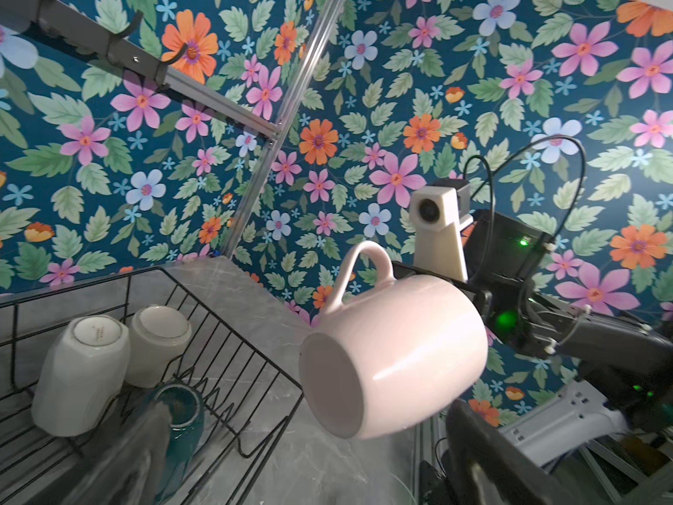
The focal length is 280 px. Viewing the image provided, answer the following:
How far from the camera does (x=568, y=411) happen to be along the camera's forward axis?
423 mm

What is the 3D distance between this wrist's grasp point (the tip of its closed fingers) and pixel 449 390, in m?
0.106

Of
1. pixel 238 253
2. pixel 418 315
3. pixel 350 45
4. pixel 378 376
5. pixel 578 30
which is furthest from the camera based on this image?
pixel 238 253

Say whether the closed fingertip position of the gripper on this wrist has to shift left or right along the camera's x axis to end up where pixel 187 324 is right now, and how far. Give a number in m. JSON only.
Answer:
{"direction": "left", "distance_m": 0.233}

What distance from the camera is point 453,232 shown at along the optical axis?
0.237m

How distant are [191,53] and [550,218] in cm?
83.6

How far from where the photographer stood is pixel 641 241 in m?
0.676

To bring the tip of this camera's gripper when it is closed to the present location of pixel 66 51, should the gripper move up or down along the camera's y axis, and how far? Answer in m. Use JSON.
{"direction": "up", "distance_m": 0.300}

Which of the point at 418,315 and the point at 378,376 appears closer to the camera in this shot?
the point at 378,376

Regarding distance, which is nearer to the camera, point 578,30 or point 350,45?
point 578,30

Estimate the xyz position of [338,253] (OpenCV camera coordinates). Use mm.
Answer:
(2, 5, 843)

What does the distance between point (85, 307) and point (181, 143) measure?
34.8cm

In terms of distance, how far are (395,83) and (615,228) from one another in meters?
0.598

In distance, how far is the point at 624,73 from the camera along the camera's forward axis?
0.650 metres

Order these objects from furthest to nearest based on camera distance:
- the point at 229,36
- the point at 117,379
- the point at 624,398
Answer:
the point at 229,36, the point at 624,398, the point at 117,379

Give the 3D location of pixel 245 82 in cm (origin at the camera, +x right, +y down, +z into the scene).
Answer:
(-21.4, -36.7, 63.7)

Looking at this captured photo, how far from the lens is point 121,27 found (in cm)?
38.1

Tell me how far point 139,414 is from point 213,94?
619 millimetres

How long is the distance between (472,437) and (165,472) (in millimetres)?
320

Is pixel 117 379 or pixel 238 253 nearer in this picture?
pixel 117 379

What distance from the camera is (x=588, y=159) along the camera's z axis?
0.680m

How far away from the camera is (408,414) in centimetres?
15.3

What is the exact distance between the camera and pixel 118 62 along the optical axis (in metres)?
0.370

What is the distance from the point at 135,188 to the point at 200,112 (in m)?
0.197

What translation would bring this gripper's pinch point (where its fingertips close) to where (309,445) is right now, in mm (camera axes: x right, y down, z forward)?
(-43, 278, 413)

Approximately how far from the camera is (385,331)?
6.12 inches

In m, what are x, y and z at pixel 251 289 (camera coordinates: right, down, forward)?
(-0.258, 0.105, 0.828)
